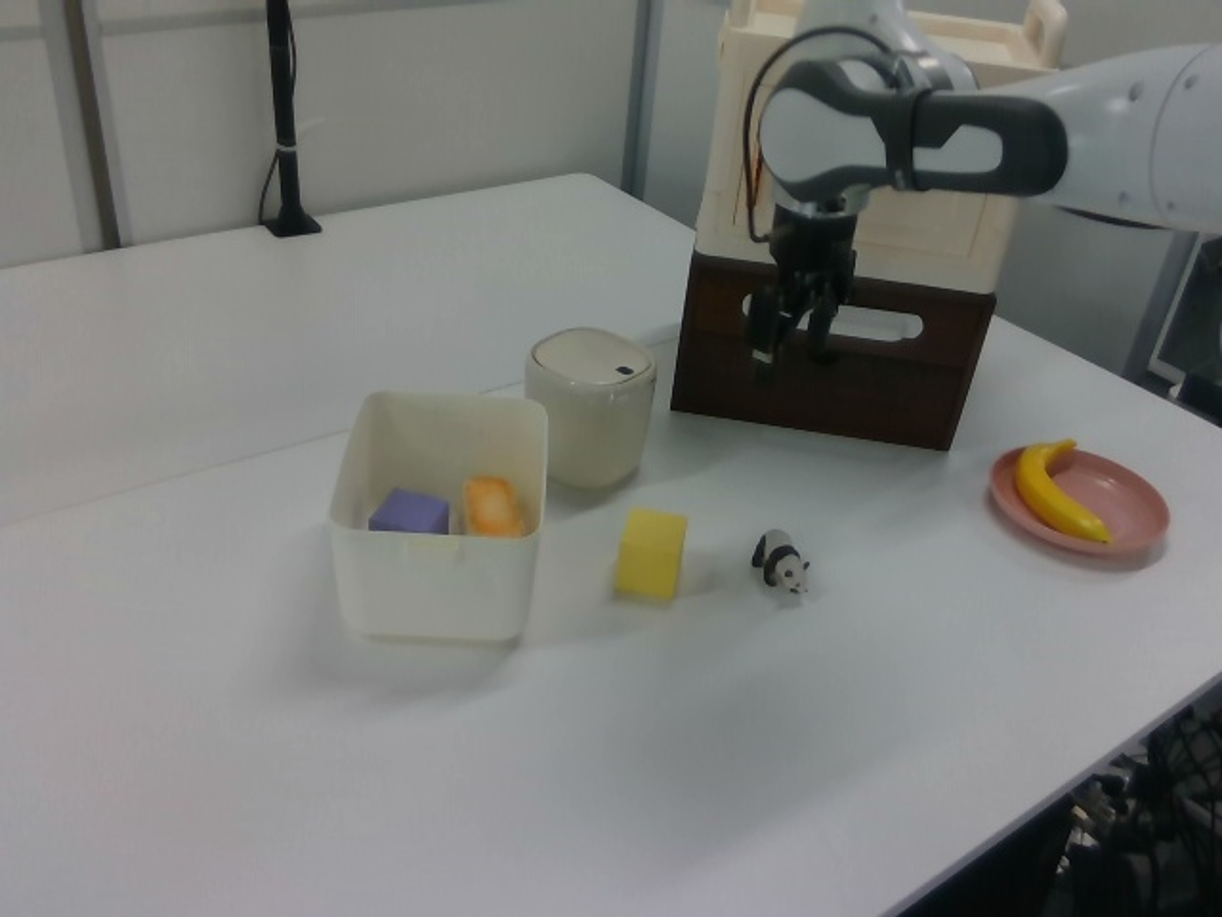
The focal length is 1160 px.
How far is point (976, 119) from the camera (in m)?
0.738
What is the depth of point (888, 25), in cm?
89.7
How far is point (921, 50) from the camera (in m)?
0.885
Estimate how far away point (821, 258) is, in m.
1.025
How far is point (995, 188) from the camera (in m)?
0.743
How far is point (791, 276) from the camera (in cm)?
104.0
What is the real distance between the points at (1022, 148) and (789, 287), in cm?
34.0
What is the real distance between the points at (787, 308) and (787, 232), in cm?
7.5
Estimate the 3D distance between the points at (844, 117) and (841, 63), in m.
0.060
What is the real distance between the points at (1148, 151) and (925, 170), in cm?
14.2
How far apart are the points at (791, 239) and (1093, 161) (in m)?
0.345
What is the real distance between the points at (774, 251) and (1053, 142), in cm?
35.9
